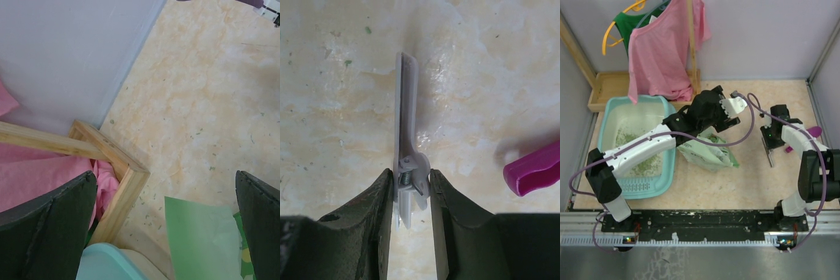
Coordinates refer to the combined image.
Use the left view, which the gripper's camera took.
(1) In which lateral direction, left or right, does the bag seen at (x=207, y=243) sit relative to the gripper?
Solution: right
